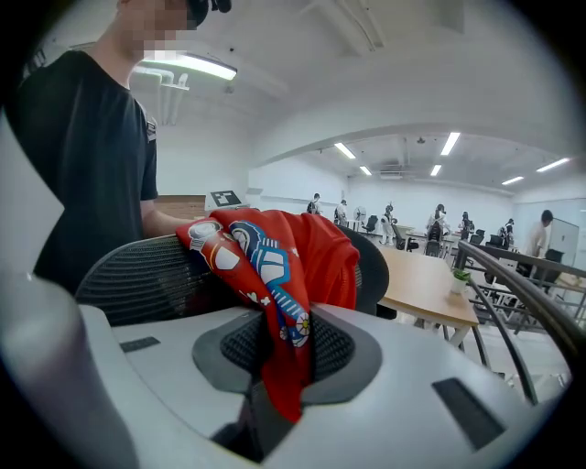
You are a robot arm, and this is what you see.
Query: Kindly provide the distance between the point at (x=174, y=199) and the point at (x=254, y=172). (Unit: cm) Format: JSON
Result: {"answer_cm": 181}
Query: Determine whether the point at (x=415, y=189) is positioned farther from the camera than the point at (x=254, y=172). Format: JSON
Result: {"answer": true}
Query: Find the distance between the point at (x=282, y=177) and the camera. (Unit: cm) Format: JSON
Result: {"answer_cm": 375}
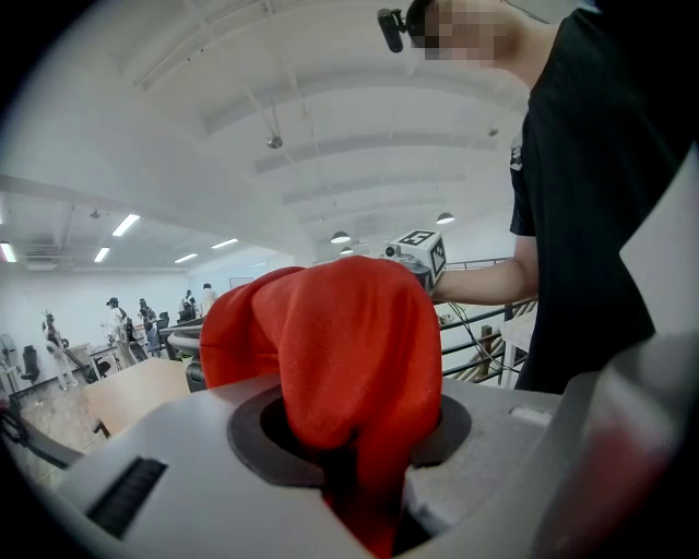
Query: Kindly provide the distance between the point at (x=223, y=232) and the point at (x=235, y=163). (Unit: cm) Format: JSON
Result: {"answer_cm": 137}
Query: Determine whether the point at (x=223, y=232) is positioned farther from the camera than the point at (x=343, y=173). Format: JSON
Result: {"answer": false}
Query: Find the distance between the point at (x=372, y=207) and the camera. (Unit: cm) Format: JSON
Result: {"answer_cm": 523}
